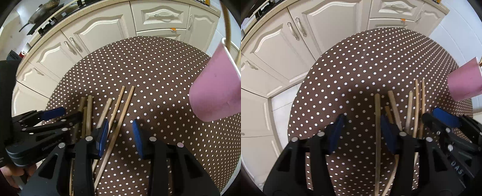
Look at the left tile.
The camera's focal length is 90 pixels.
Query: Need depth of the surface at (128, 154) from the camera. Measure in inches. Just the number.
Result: 4.7
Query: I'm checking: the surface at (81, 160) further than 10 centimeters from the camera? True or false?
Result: false
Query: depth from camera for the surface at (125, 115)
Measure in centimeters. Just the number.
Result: 14.1
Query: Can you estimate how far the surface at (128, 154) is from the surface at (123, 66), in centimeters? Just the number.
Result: 15.5
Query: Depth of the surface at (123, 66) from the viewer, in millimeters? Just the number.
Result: 175
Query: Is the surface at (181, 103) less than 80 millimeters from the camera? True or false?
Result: false
